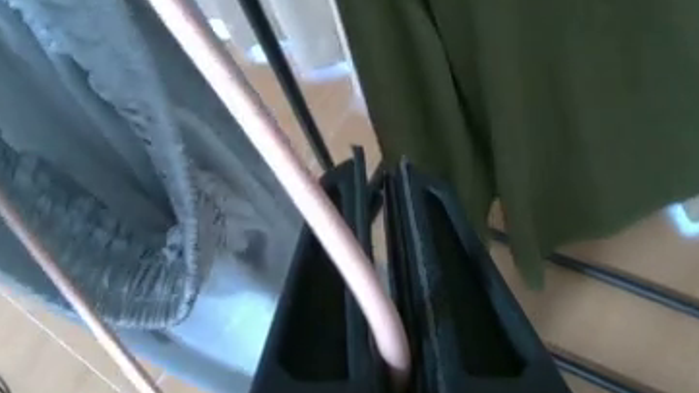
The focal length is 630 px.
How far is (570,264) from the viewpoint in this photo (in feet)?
3.360

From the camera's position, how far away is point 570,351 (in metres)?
0.980

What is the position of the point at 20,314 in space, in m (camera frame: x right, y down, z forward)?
(-0.709, 0.254, 1.324)

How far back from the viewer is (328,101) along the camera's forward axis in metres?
1.182

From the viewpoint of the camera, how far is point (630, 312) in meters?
0.976

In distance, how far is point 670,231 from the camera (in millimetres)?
1004

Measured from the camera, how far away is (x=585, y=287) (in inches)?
39.62

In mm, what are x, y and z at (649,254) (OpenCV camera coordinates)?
(469, 91, 1000)

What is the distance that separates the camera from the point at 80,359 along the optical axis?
1233 mm

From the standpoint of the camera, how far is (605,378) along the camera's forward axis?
3.117 feet

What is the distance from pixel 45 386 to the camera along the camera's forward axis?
122.8cm

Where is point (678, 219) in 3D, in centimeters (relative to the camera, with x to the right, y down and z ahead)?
(52.0, 3.7, 101.2)
